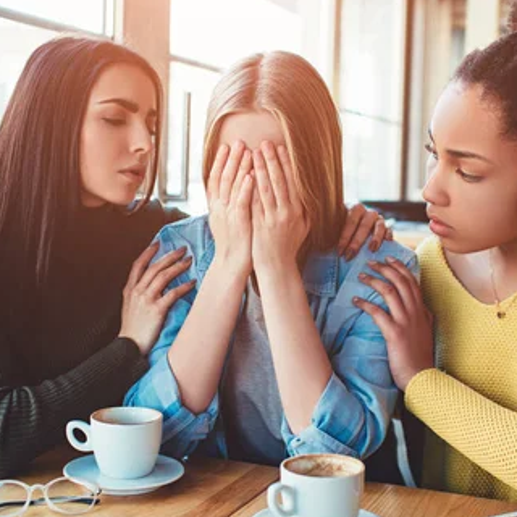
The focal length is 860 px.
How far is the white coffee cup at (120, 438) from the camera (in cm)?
98.1
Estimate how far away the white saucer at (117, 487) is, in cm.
100.0
